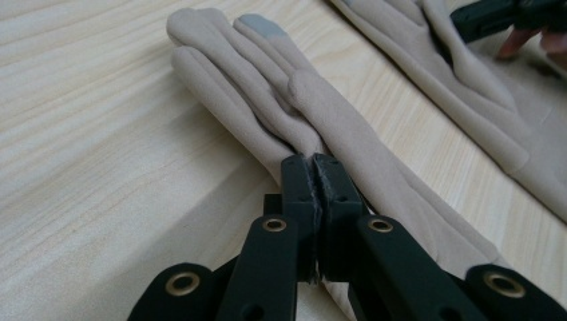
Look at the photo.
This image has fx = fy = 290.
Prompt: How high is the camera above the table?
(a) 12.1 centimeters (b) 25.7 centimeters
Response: a

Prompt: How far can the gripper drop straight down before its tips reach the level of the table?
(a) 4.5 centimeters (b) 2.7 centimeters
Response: b

